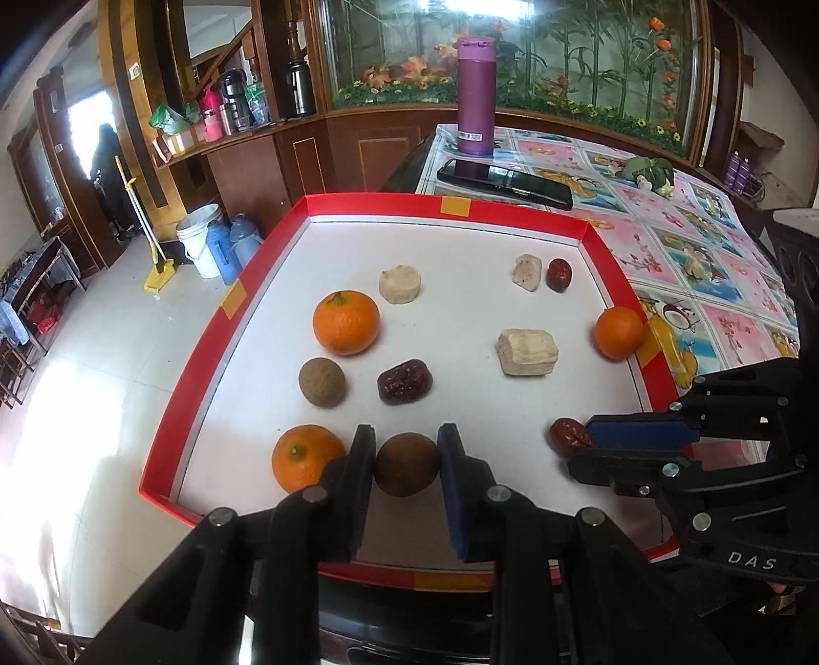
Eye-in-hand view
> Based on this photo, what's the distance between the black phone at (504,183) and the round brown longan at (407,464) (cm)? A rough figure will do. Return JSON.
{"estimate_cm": 35}
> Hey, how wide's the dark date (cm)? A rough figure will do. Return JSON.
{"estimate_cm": 3}
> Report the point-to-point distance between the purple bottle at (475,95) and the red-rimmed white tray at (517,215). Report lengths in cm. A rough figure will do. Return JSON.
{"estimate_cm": 31}
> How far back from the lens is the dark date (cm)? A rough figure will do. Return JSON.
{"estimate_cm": 15}
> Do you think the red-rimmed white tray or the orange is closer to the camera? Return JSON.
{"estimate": "orange"}
